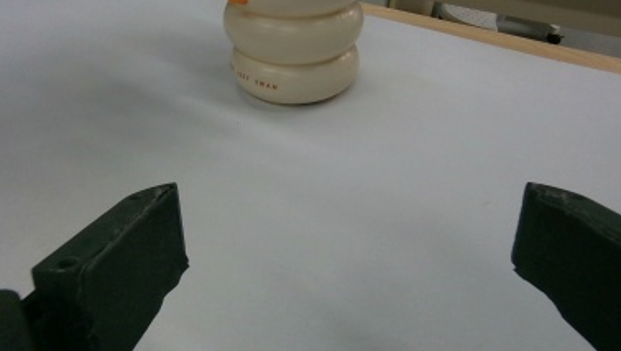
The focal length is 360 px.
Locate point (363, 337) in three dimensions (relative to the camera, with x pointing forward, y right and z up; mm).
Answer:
(149, 22, -68)

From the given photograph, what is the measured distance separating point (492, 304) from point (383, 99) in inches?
6.82

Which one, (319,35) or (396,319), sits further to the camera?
(319,35)

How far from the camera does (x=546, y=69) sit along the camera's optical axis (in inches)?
12.60

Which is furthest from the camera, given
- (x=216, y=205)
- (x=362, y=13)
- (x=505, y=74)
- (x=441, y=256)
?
(x=505, y=74)

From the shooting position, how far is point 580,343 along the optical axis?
14.7cm

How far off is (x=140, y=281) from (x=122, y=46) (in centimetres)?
34.9

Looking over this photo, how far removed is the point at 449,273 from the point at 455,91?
7.00 inches

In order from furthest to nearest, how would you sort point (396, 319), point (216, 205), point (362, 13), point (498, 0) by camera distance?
point (498, 0)
point (362, 13)
point (216, 205)
point (396, 319)

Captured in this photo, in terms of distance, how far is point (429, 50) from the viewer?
0.35 meters

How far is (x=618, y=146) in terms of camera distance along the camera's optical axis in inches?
9.47

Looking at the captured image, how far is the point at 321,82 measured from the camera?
259 millimetres

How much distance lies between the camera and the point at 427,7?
1697 mm

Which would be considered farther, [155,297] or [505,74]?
[505,74]

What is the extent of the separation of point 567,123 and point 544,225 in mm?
228

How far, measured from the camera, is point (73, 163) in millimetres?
227

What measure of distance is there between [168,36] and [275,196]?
0.25 m

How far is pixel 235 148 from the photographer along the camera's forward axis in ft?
0.78

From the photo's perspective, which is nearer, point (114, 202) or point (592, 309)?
point (592, 309)

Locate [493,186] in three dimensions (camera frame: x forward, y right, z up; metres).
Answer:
(0.213, 0.111, -0.006)

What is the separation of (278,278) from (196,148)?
0.11 metres

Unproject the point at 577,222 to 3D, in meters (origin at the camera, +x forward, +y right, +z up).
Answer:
(0.074, 0.057, -0.010)

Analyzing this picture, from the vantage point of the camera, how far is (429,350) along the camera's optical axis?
145mm
